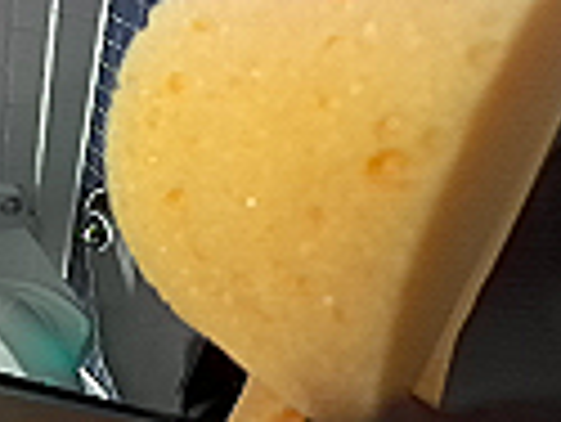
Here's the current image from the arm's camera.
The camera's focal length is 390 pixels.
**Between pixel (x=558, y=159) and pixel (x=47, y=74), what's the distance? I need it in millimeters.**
926 mm.

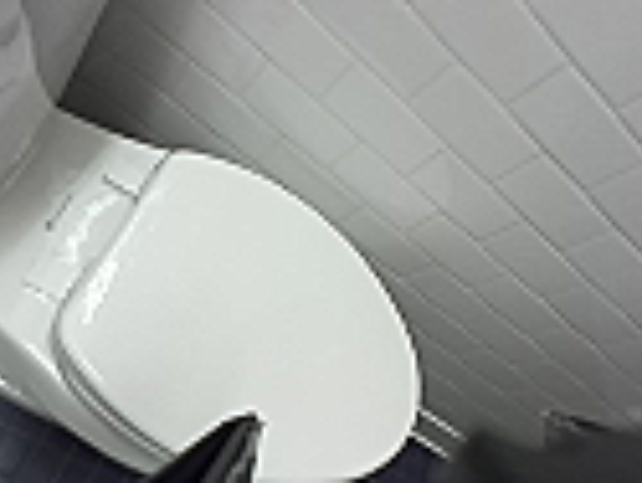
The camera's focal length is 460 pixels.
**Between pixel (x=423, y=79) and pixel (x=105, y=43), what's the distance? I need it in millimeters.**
481 mm.

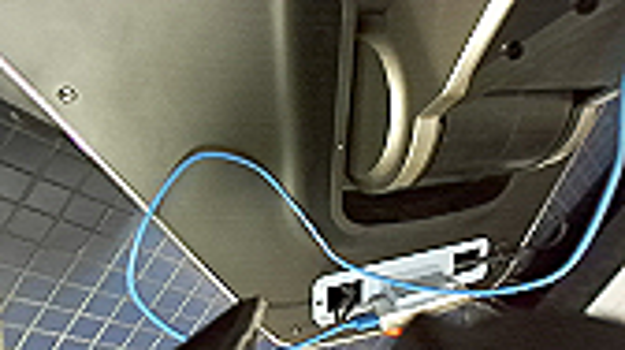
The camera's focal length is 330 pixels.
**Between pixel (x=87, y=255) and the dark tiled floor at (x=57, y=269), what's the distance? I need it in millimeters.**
51 mm.

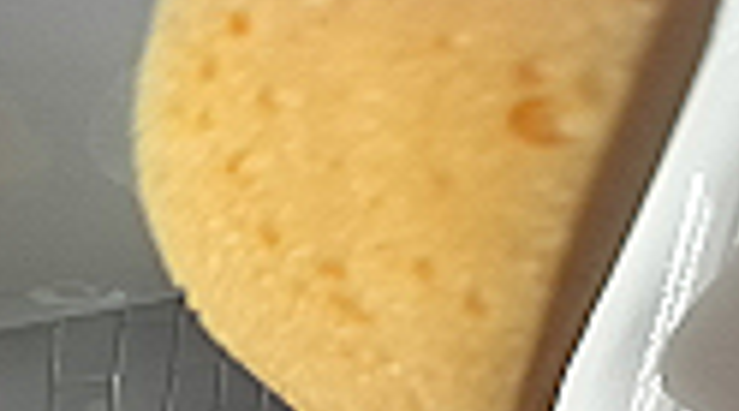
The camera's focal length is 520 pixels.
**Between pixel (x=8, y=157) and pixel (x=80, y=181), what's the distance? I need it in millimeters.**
59 mm.

